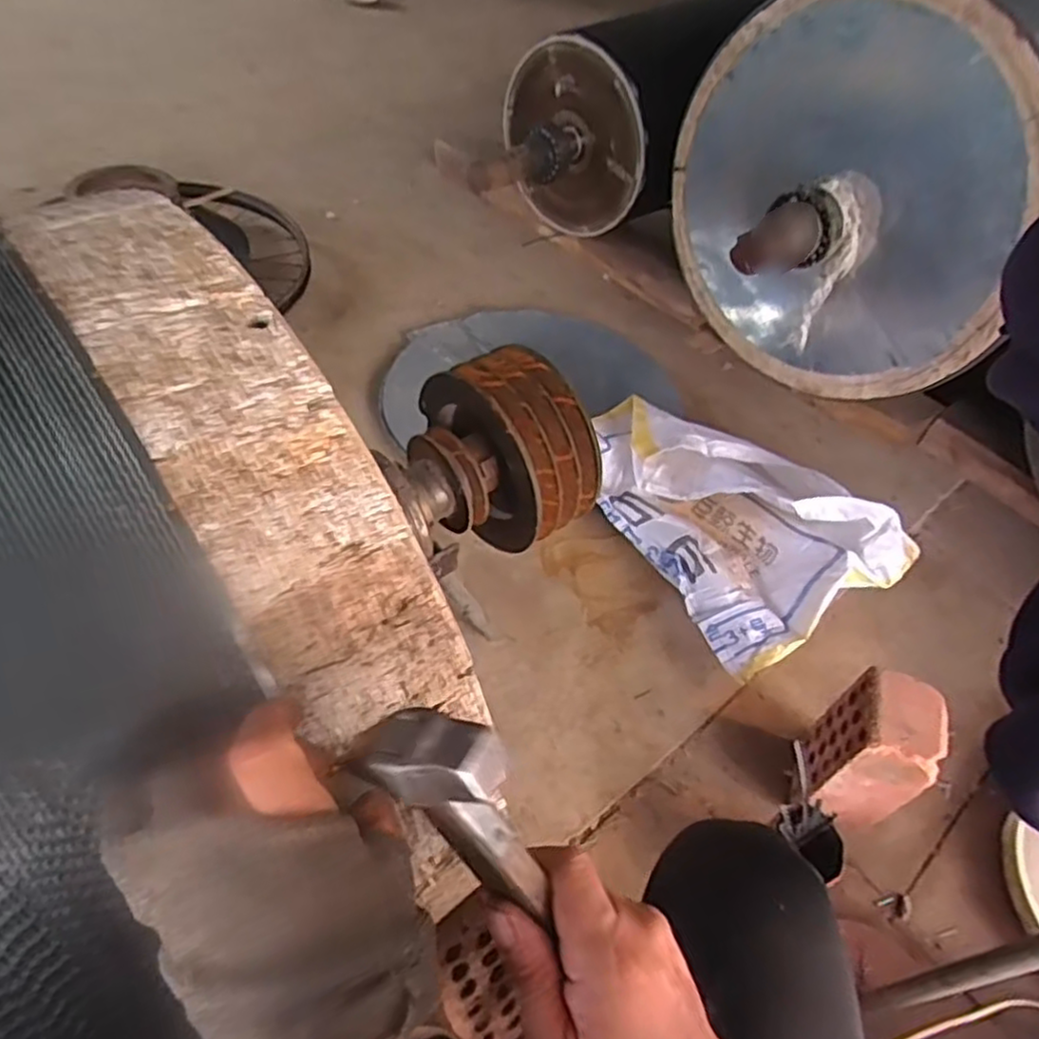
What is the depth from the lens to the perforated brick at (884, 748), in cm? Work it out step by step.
Opposite edges: (872, 667), (872, 826)
Real size across the line of sight: about 18.0 cm
Size in the image = 826 - 667 = 159 px
Focal length: about 730 px
Depth = focal length * real size / size in the image = 730 * 18.0 / 159 = 82.6 cm
